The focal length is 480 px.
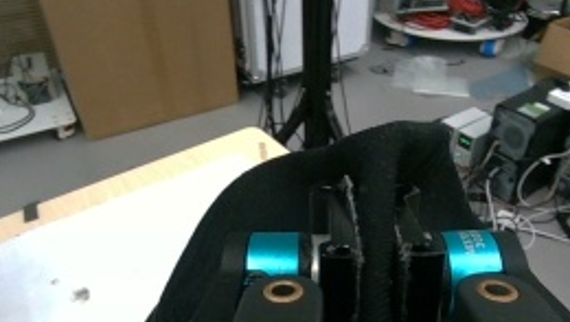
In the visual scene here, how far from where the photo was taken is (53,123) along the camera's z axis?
2195 mm

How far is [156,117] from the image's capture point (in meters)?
2.313

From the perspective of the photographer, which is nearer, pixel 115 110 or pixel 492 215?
pixel 492 215

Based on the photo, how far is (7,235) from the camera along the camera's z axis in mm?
768

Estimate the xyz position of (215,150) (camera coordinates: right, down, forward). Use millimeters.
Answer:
(-132, -20, 937)

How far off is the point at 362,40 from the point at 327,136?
1.075 meters

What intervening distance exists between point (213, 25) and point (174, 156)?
1.437 meters

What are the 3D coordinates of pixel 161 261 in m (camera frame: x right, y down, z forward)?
(-0.175, 0.144, 0.677)

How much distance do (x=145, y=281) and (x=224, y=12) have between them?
69.87 inches

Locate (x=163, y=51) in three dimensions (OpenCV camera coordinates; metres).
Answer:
(-0.531, -0.479, 2.171)

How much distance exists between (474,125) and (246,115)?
3.503ft

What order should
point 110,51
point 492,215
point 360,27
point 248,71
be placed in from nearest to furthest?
point 492,215 < point 110,51 < point 248,71 < point 360,27

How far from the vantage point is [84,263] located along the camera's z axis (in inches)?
26.84

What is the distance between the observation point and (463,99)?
245.6 centimetres

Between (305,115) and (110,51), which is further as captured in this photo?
(110,51)

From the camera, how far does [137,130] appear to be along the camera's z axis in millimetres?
2300

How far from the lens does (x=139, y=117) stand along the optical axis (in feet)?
7.454

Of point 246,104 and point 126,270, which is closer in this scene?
point 126,270

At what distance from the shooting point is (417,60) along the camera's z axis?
2.856 metres

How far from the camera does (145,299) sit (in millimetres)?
623

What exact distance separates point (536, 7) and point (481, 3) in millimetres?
481

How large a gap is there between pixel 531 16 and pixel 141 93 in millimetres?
2483

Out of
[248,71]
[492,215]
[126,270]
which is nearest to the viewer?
[126,270]
